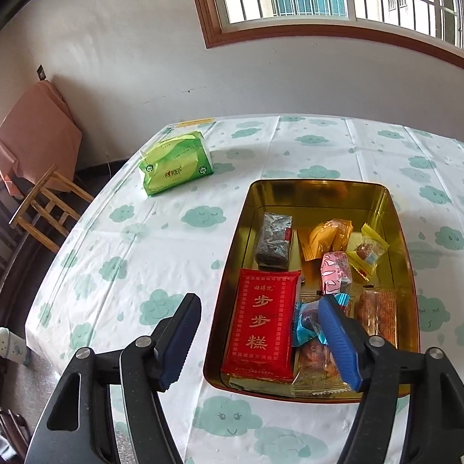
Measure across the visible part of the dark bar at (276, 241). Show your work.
Real size ~ 3.7 cm
Edge pixels: (257, 240), (291, 243)
Size in the image = sqrt((291 - 257)**2 + (243 - 240)**2) = 34 px
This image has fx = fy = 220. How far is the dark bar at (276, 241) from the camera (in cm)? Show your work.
Depth = focal length * real size / size in the image = 220 * 3.7 / 34 = 23.9 cm
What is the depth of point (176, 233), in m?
0.313
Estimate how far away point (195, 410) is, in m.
0.166
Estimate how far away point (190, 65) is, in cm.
94.4
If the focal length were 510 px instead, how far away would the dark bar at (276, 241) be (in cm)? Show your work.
Depth = focal length * real size / size in the image = 510 * 3.7 / 34 = 55.5 cm
